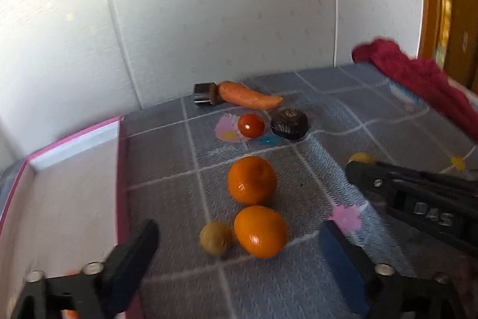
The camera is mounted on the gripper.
Operator: Does the small tan round fruit seen at x=216, y=238 or the cloth seen at x=420, y=76 sit farther from the camera?
Robot: cloth
Operator: Width of the small tan round fruit seen at x=216, y=238 please. Report lengths in centimetres.
Robot: 2.4
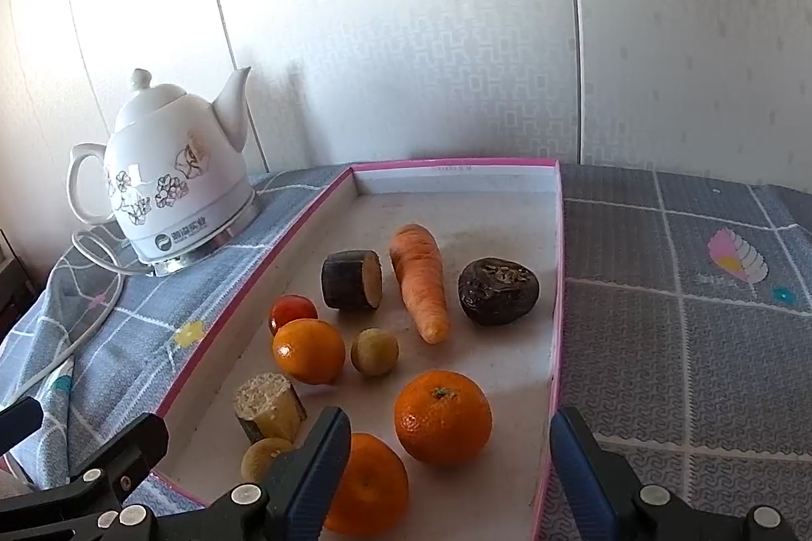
Operator: Does the tray seen at x=471, y=526 or the carrot seen at x=415, y=255 sit farther from the camera?
Robot: carrot
Operator: Width of the carrot seen at x=415, y=255 please. Report lengths in centimetres.
Robot: 2.4
